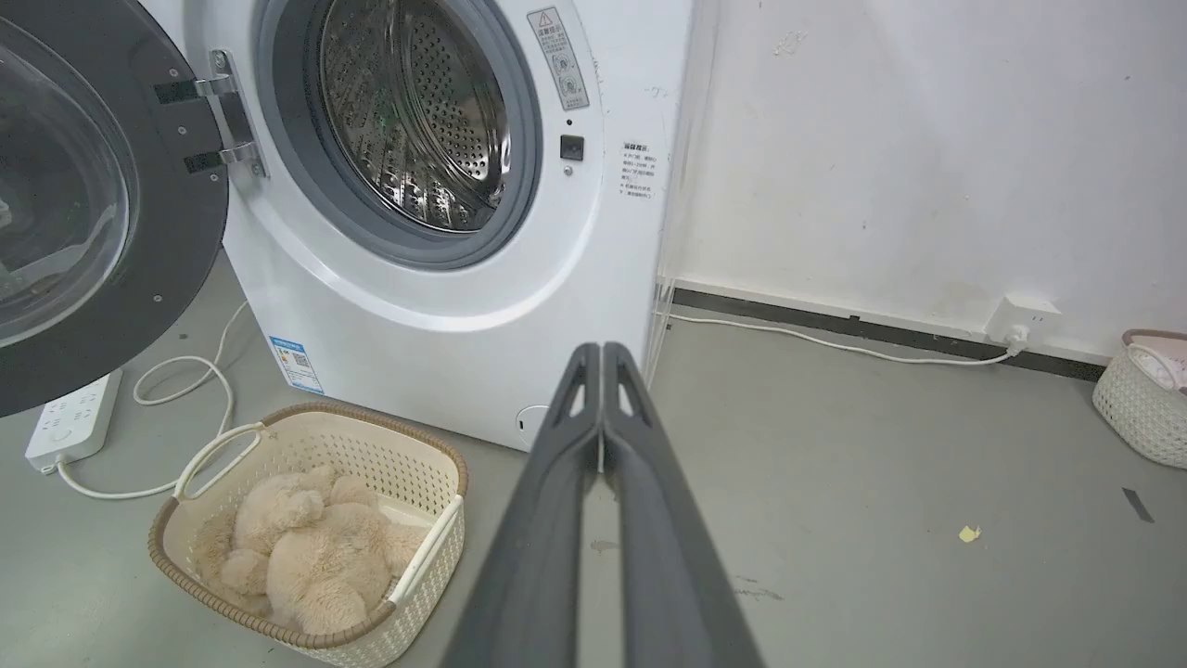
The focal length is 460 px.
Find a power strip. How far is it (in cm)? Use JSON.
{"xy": [84, 414], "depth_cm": 71.9}
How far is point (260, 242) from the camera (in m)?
0.60
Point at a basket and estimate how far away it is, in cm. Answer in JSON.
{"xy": [315, 434], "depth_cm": 60.5}
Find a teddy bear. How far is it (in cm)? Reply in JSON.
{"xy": [336, 562], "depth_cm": 47.6}
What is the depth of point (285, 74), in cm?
49.2
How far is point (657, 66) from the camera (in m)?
0.35
